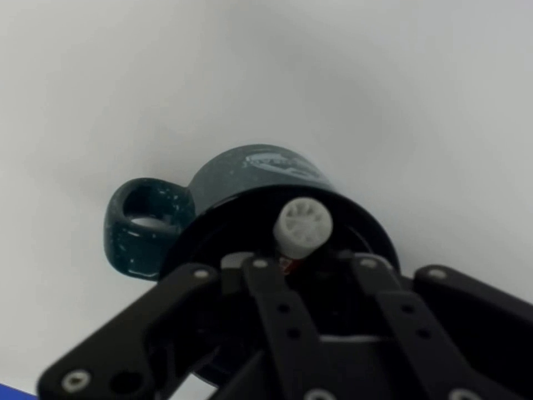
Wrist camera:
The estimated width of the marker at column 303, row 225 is 2.3 centimeters.
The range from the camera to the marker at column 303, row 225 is 14.5 centimeters.
